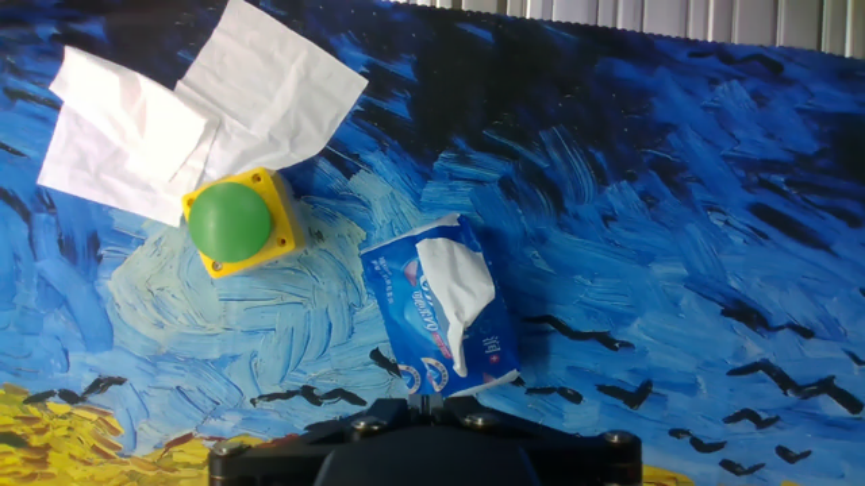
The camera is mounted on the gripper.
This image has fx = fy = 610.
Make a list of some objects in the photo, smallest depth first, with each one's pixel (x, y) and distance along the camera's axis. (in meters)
- green push button: [227, 222]; 0.448 m
- white tissue: [458, 277]; 0.464 m
- blue tissue pack: [410, 276]; 0.482 m
- white tissue: [157, 131]; 0.535 m
- white tissue: [279, 97]; 0.537 m
- white tissue: [80, 159]; 0.539 m

